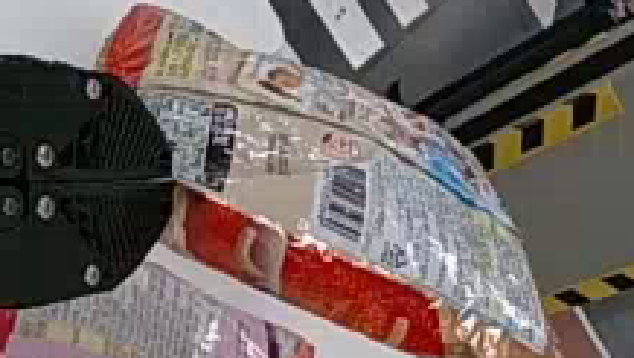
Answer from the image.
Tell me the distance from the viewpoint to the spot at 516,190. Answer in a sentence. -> From the look of it, the spot at 516,190 is 2.19 m from the camera.
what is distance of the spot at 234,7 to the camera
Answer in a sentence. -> The image puts the spot at 234,7 at a depth of 0.53 m.
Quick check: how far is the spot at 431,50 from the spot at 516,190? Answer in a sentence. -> A string stretched from the spot at 431,50 to the spot at 516,190 would measure 1.24 m.
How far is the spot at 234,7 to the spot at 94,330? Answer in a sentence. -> distance from the spot at 234,7 to the spot at 94,330 is roughly 0.31 m
